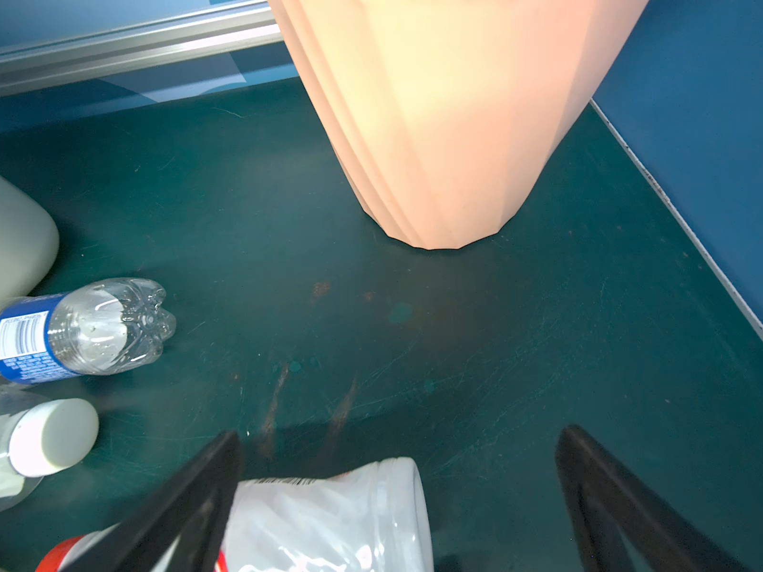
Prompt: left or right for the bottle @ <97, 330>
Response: left

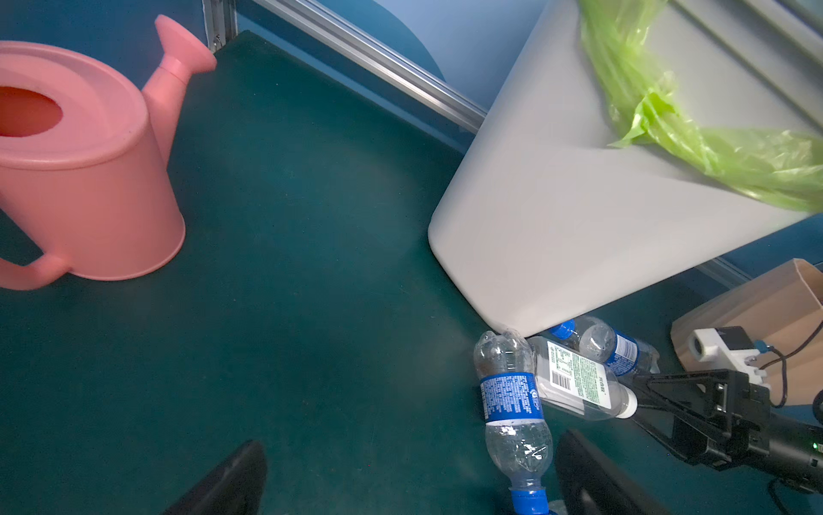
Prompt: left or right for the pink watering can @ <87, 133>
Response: left

